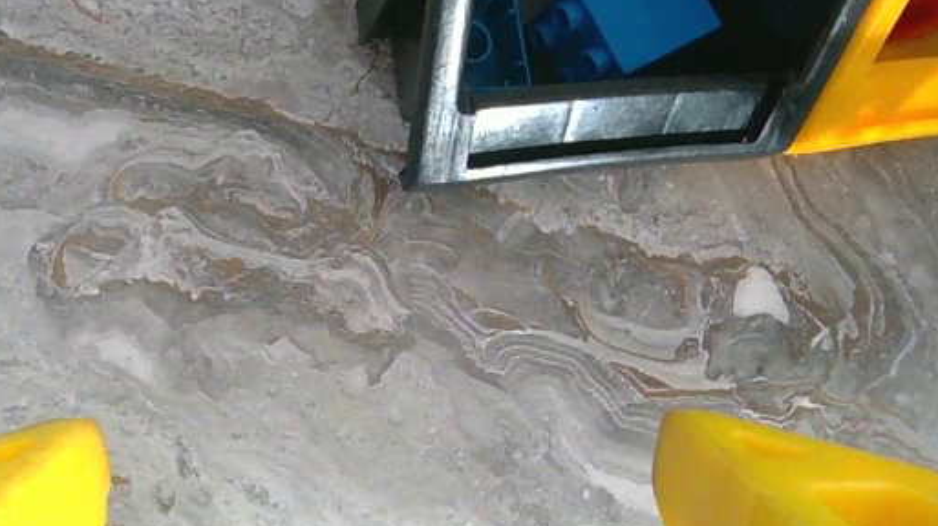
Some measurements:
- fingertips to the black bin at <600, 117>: right by 6 cm, up by 1 cm, forward by 11 cm
